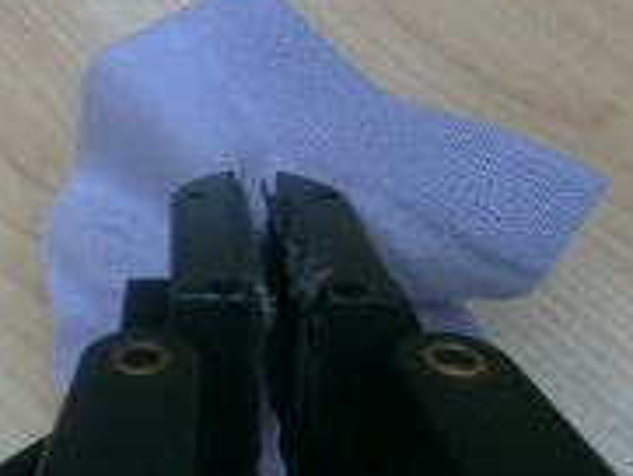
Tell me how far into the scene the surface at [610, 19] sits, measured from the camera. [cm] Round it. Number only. 18
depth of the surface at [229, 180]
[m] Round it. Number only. 0.10
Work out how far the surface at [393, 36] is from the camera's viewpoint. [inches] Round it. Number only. 7
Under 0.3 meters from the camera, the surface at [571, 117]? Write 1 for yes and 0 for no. 1
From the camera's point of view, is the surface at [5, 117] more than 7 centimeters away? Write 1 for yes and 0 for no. 1
